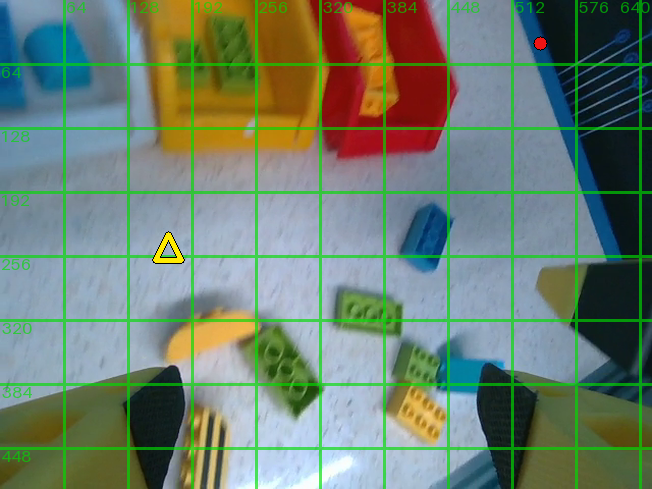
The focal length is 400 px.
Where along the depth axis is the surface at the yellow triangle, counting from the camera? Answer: 29 cm
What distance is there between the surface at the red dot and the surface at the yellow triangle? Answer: 68 cm
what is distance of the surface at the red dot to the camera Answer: 65 cm
